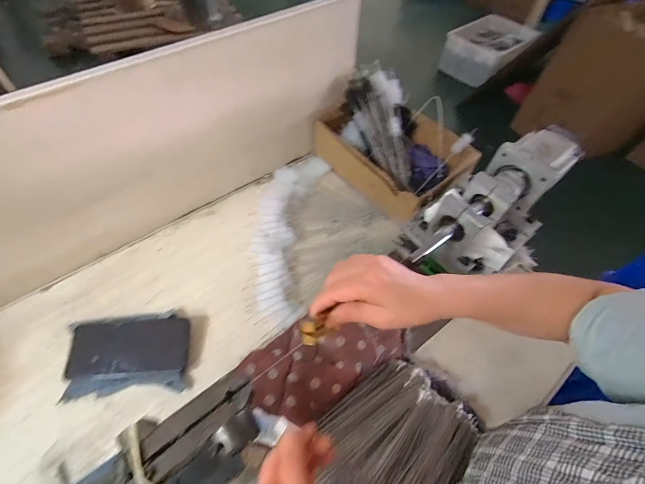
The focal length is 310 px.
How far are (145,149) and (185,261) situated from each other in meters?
0.192

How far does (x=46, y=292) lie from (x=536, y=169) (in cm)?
78.6

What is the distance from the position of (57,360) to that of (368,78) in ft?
2.320

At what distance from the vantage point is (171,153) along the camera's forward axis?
521 mm

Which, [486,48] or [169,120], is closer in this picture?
[169,120]

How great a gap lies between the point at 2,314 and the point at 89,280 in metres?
0.124

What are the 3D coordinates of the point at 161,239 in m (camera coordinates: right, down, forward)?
(-0.298, -0.003, 0.573)

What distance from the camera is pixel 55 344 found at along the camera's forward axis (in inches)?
17.88

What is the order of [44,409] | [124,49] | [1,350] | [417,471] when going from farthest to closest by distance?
1. [124,49]
2. [1,350]
3. [44,409]
4. [417,471]

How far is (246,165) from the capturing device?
1.991 feet

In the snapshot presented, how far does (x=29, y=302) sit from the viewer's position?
19.74 inches

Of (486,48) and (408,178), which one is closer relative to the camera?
(408,178)

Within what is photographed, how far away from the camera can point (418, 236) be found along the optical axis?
489 mm

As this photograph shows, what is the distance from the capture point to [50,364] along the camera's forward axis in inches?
17.29

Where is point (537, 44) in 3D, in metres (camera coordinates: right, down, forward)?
(1.269, -1.167, 1.818)

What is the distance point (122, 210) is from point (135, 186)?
0.157 feet

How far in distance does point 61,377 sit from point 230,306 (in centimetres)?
23.7

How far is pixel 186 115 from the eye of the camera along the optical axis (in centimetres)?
50.4

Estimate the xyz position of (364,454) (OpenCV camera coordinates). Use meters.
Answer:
(0.050, 0.254, 0.366)

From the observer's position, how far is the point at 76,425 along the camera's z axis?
15.56 inches

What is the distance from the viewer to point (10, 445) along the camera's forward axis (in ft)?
1.293

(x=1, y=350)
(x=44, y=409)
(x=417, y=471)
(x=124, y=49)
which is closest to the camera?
(x=417, y=471)

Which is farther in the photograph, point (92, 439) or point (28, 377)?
point (28, 377)
